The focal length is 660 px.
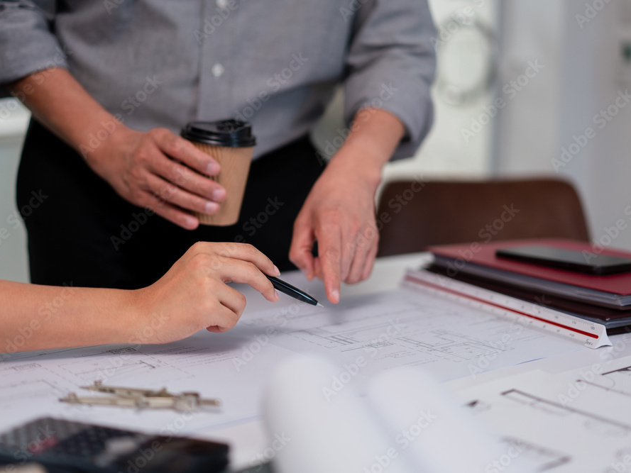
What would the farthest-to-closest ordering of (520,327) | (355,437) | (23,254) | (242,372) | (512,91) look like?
(512,91), (23,254), (520,327), (242,372), (355,437)

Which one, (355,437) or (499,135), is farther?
(499,135)

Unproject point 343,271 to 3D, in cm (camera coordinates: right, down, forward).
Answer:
(4, 5, 94)

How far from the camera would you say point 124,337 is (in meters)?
0.73

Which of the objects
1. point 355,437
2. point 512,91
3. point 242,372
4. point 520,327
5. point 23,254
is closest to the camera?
point 355,437

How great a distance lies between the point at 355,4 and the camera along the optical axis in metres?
1.25

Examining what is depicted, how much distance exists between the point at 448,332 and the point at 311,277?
21 centimetres

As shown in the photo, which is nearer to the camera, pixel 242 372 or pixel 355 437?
pixel 355 437

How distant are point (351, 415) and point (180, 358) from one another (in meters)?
0.32

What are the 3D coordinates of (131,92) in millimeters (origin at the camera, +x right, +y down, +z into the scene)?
(-305, -239, 1092)

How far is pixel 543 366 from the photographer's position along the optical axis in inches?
28.7

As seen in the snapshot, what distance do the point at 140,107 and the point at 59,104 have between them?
5.5 inches

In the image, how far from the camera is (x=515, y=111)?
2.81 m

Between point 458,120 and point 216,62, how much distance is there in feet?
6.53

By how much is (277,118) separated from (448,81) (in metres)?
1.92

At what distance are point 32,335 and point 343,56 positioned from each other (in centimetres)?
80

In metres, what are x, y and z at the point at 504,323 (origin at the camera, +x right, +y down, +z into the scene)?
(0.26, 0.12, 0.91)

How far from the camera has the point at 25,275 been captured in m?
1.83

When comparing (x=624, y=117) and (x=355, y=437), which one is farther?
(x=624, y=117)

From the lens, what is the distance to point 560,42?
2.57 meters

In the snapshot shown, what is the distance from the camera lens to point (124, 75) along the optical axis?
1.08 m

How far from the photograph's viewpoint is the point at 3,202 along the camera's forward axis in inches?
97.2

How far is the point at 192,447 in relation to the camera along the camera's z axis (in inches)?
19.5
